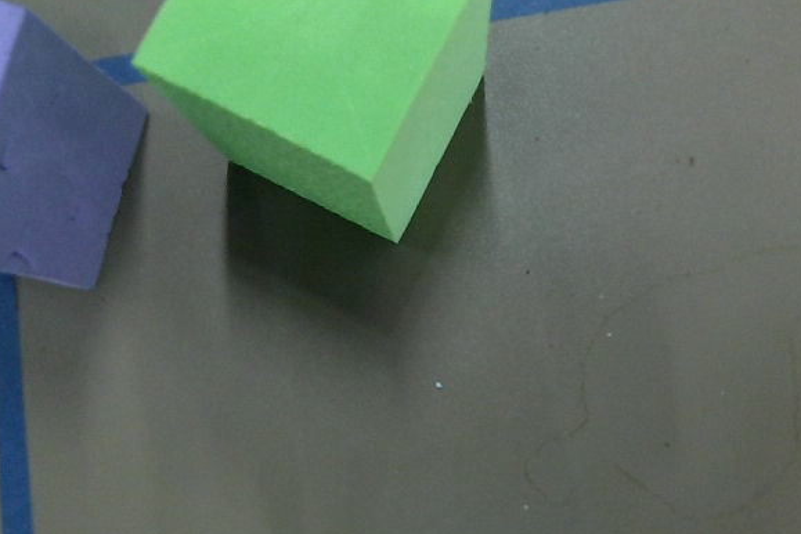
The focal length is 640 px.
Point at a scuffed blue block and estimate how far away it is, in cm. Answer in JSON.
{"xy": [64, 125], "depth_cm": 16.6}
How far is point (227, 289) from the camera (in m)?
0.195
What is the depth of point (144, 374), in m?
0.194
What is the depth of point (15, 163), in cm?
15.3
